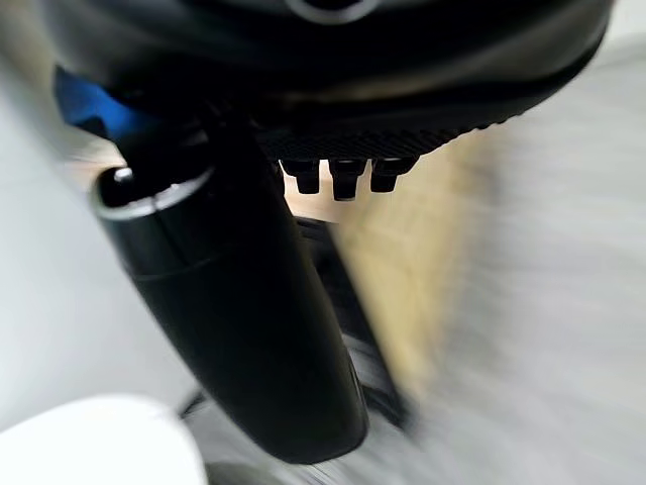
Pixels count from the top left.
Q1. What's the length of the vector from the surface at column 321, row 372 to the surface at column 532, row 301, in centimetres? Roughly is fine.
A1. 105 centimetres

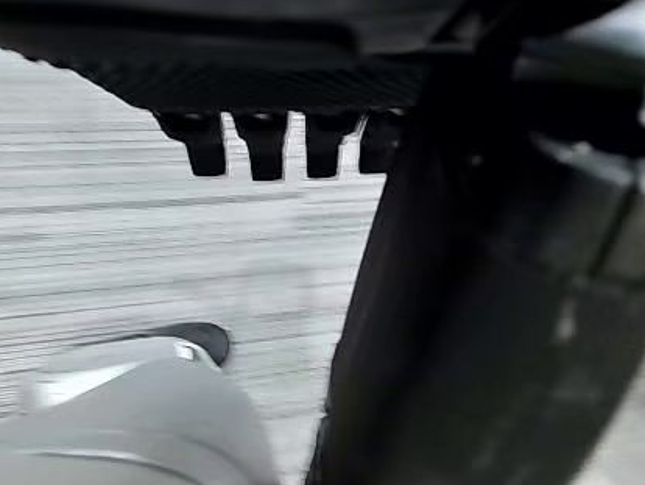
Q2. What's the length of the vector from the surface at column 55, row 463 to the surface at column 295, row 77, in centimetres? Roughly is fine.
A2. 10 centimetres

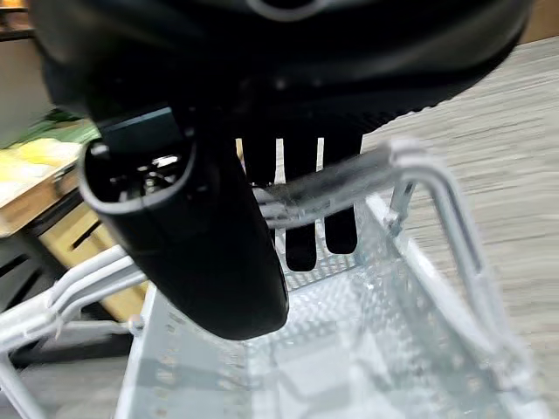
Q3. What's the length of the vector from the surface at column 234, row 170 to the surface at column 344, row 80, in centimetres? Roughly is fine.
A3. 3 centimetres

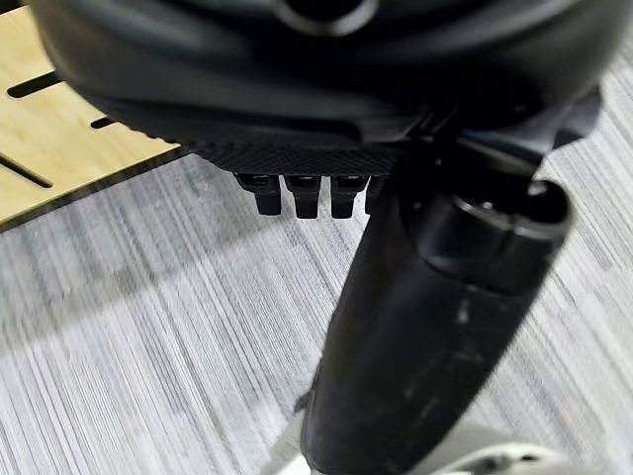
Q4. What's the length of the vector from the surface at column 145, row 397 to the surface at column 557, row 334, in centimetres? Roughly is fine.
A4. 83 centimetres

